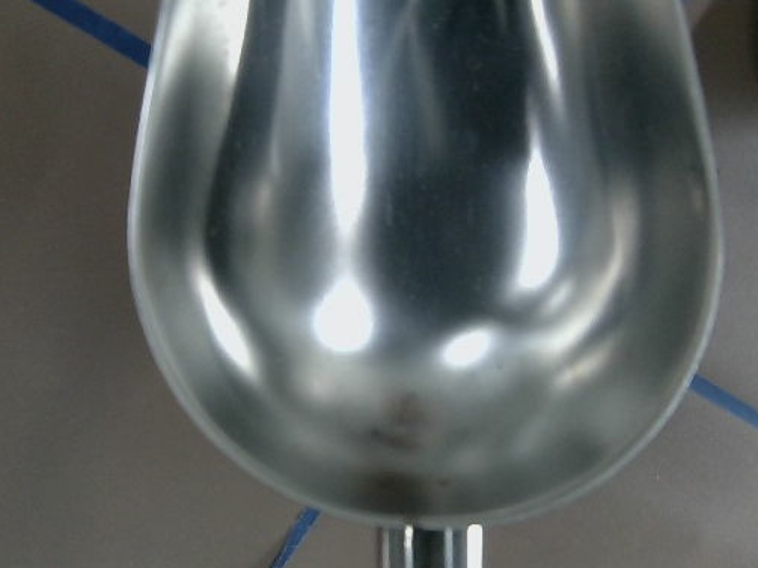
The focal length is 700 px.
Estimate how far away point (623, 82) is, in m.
0.160
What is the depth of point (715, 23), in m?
0.331
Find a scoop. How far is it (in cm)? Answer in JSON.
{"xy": [424, 234], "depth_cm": 14.3}
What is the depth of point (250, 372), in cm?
13.7
